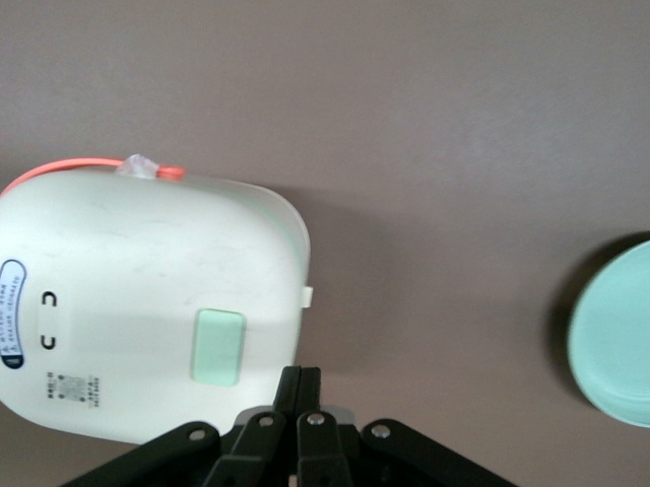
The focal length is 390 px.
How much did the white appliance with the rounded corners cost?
I can't tell its price from the photo.
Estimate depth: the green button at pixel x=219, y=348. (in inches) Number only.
8.2
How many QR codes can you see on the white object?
Just one.
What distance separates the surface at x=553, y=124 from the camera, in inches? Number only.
14.2
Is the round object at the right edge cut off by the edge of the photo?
Yes, it is.
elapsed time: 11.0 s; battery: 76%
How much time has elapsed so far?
11.0 seconds have elapsed.
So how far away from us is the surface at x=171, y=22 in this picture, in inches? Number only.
13.8
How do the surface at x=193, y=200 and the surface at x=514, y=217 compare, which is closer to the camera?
surface at x=193, y=200
